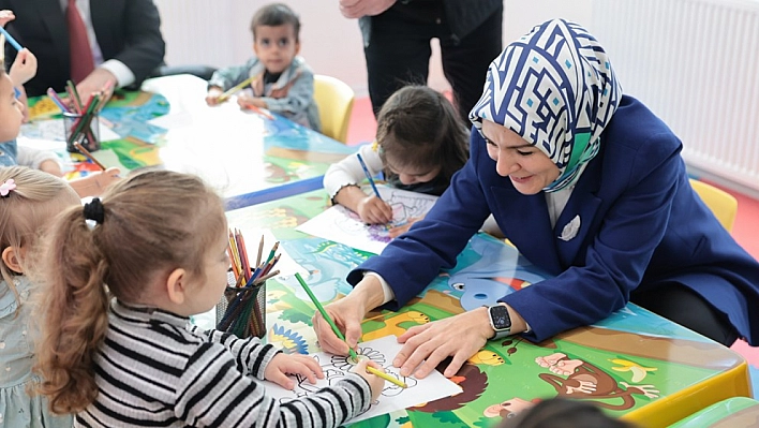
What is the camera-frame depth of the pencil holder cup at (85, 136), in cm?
240.8
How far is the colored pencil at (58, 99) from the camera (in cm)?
243.0
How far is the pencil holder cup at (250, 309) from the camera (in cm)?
145.7
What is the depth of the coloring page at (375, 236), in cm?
199.7
